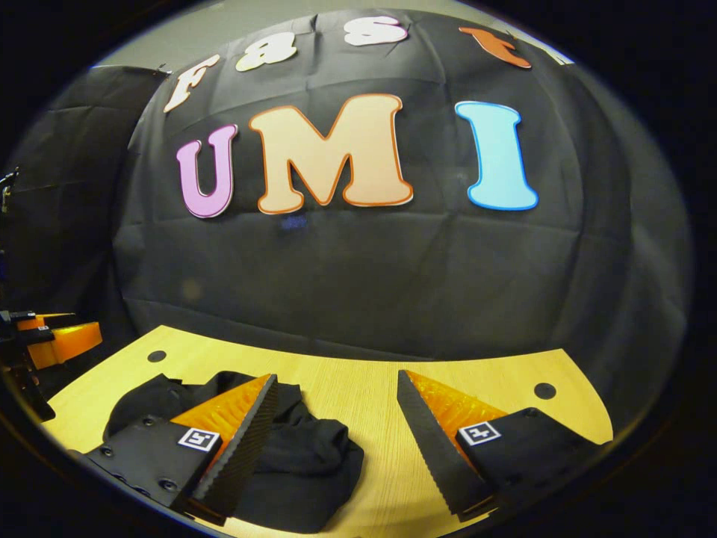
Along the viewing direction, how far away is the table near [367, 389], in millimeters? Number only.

373

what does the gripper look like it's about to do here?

probably handle the crumpled black fabric

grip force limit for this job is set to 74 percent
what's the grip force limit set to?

74 percent

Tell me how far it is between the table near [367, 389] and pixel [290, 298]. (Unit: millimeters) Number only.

347

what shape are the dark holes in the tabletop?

they look round, maybe slightly oval from this angle.

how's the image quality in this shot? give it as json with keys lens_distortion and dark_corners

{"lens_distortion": "strong fisheye", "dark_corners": true}

